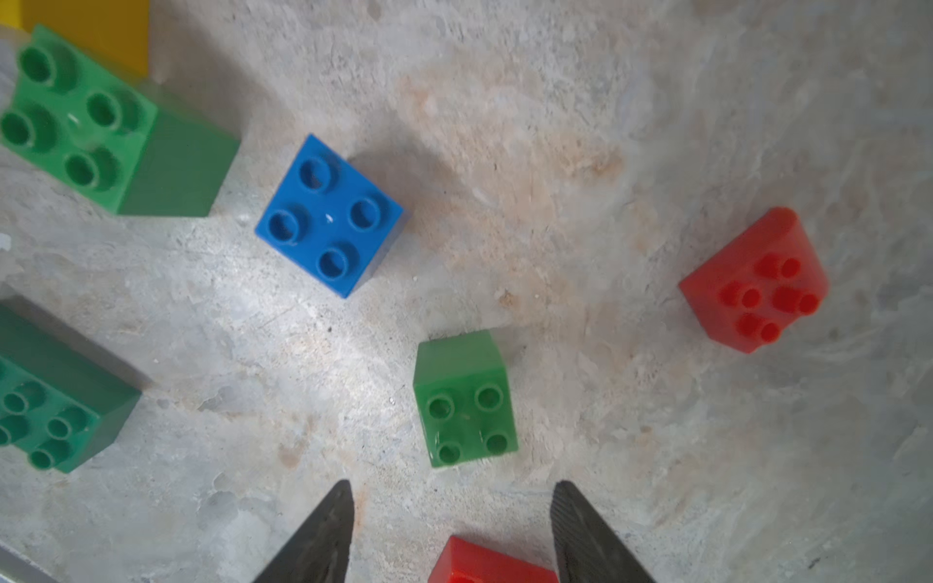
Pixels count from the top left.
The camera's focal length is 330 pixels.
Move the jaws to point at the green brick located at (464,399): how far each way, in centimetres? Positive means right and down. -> 0.2, -1.1
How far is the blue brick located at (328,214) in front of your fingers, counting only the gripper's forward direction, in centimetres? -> 3.1
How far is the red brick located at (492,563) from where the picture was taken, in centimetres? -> 16.5
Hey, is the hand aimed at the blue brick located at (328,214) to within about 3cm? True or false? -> false
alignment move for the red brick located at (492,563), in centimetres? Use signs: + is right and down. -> 1.9, 9.5
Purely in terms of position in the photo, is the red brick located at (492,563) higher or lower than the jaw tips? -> lower
